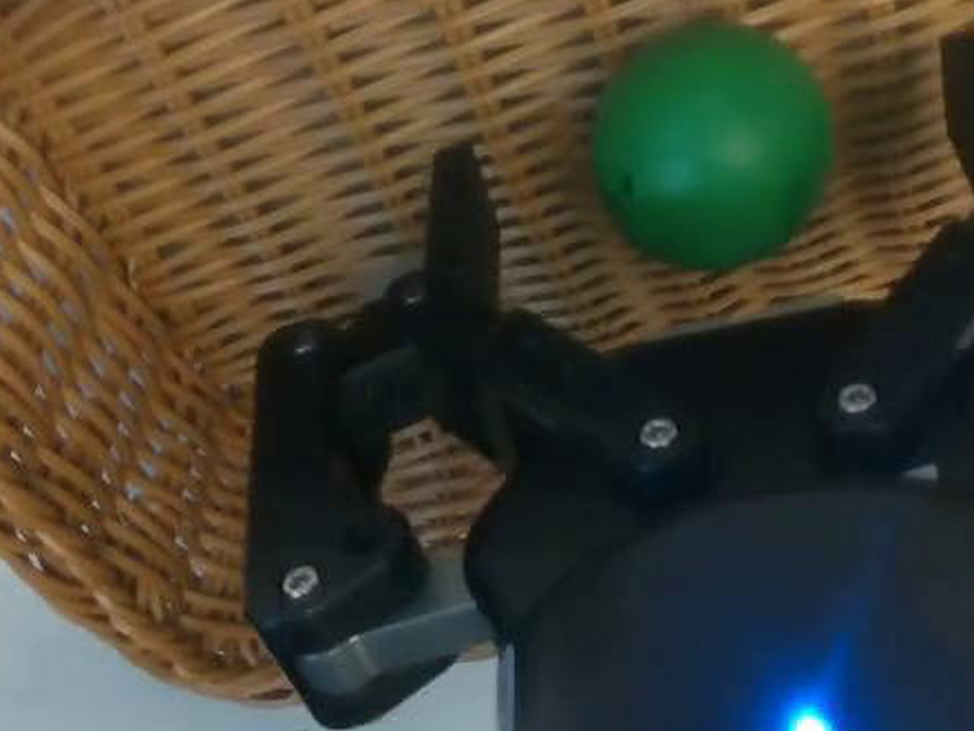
Set the gripper width for the ball: how wide is it?

About 4.3 cm.

